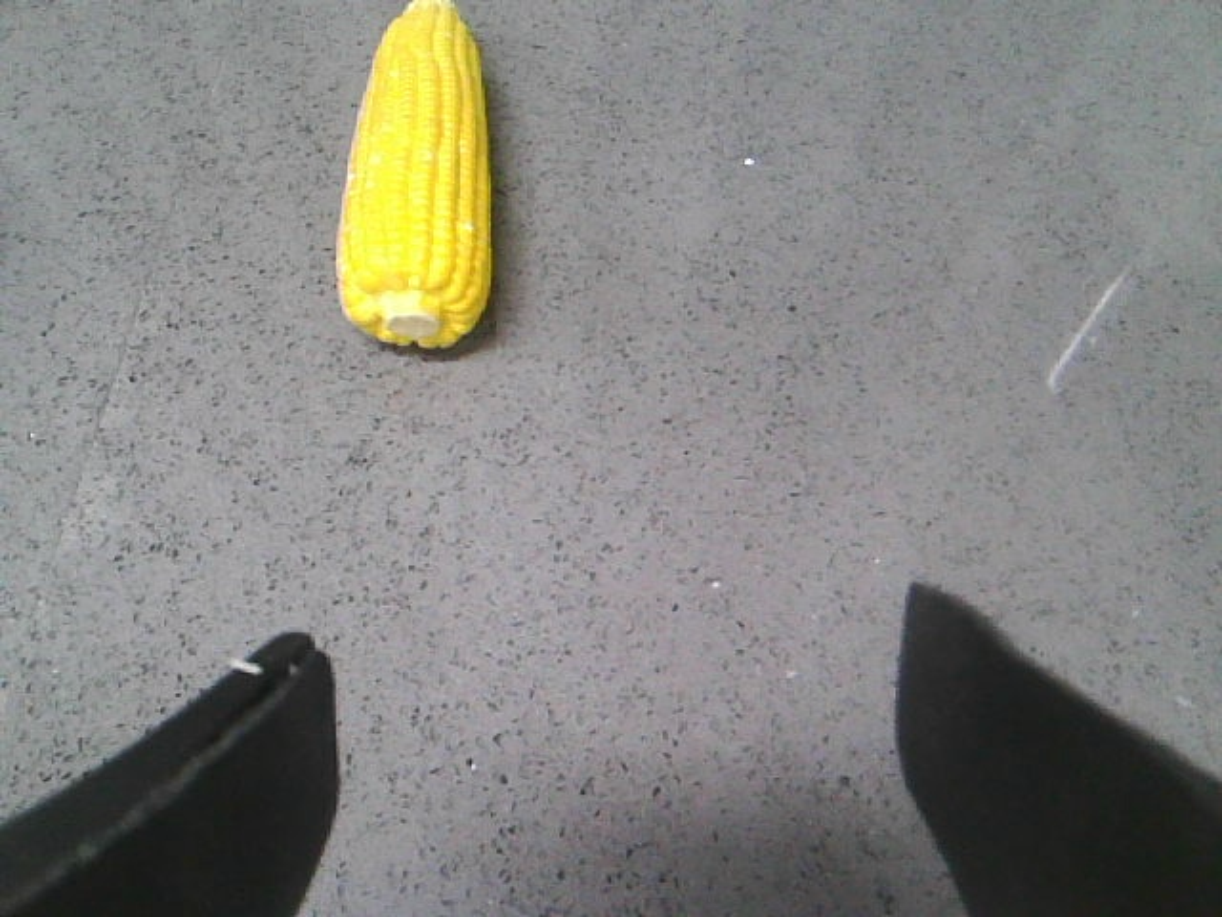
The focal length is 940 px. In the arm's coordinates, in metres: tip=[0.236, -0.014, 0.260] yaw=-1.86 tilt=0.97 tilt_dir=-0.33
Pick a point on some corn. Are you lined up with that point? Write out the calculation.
Corn: at (413, 247)
Going straight down, the gripper lands at: (600, 906)
Gap right in the image: about -0.061 m
Gap up in the image: about 0.183 m
Image right, in the arm's axes = (cos(yaw), sin(yaw)) = (cos(-1.86), sin(-1.86)) = (-0.285, -0.958)
Image up, in the arm's axes = (-sin(yaw), cos(yaw)) = (0.958, -0.285)
Move = gap right * image right + gap up * image up = -0.061 * (-0.285, -0.958) + 0.183 * (0.958, -0.285) = (0.193, 0.006) m
Target = tip + move = (0.236, -0.014) + (0.193, 0.006) = (0.429, -0.008) m
Distance to move = sqrt(0.193^2 + 0.006^2) = 0.193 m
Lined up (within 0.02 m)? 0.193 >= 0.02, so no
